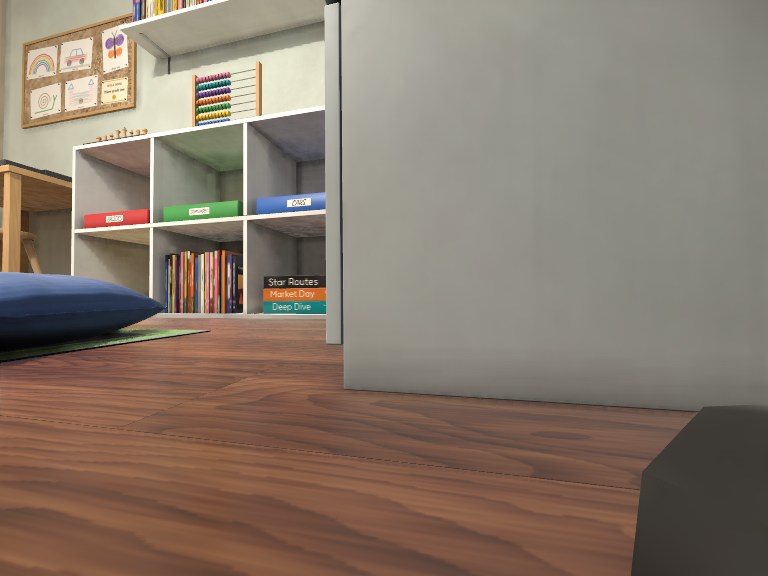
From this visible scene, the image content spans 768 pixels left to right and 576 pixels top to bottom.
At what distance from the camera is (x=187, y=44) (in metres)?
1.783

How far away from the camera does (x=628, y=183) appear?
0.772 ft

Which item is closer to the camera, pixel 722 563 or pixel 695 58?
pixel 722 563

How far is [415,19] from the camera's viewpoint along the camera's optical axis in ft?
0.907

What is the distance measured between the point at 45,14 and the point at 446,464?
3628 mm

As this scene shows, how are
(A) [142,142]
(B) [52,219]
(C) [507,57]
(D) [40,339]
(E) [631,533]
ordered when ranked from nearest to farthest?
(E) [631,533], (C) [507,57], (D) [40,339], (A) [142,142], (B) [52,219]

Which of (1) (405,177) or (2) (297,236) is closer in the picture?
(1) (405,177)

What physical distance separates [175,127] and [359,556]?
237.5cm

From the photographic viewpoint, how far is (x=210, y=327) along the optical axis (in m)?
0.890

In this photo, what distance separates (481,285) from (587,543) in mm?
176

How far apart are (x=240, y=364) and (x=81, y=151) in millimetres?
1812

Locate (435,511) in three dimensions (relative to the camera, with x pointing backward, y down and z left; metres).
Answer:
(-0.124, 0.088, -0.020)

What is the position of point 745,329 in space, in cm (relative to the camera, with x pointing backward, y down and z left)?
(-21.7, 2.9, -25.1)

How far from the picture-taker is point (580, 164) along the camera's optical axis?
243 millimetres

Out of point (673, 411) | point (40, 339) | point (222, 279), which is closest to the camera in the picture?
point (673, 411)

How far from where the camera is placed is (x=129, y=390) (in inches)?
11.43

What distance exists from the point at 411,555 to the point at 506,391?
0.174 metres

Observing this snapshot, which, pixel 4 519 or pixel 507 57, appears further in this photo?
pixel 507 57

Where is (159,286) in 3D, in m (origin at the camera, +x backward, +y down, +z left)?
(-1.372, -0.007, 0.985)

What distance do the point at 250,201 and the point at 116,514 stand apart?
129.2 cm

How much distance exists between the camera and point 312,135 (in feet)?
4.444

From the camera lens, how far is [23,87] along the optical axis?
214.0cm

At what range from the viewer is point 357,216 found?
11.23 inches
